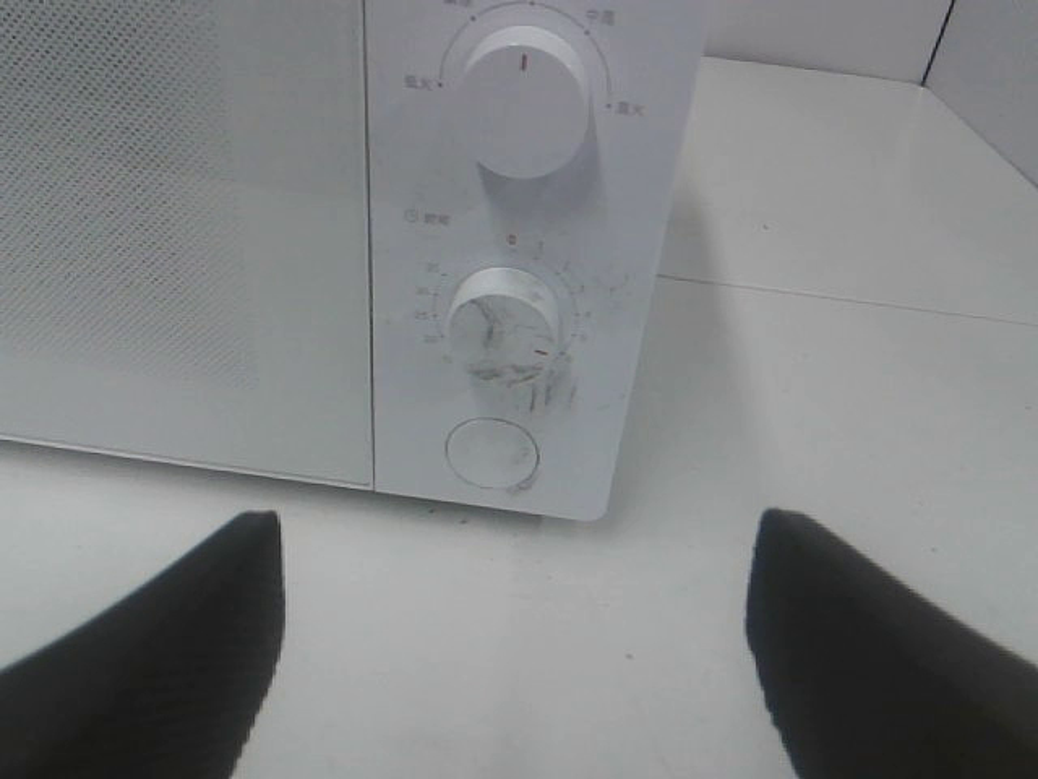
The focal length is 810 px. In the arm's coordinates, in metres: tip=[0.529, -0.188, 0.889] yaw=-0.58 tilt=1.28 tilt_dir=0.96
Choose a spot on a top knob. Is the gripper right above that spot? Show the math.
Top knob: pixel (523, 101)
Where the gripper would land: below the image
Gap right in the image: about 0.001 m
Gap up in the image: about 0.138 m
Image right, in the arm's axes = (cos(yaw), sin(yaw)) = (cos(-0.58), sin(-0.58)) = (0.836, -0.548)
Image up, in the arm's axes = (-sin(yaw), cos(yaw)) = (0.548, 0.836)
Move = gap right * image right + gap up * image up = 0.001 * (0.836, -0.548) + 0.138 * (0.548, 0.836) = (0.076, 0.115) m
New position = tip + move = (0.529, -0.188) + (0.076, 0.115) = (0.605, -0.073) m
Length of the move = sqrt(0.076^2 + 0.115^2) = 0.138 m
Lined up (within 0.02 m)? 0.138 >= 0.02, so no
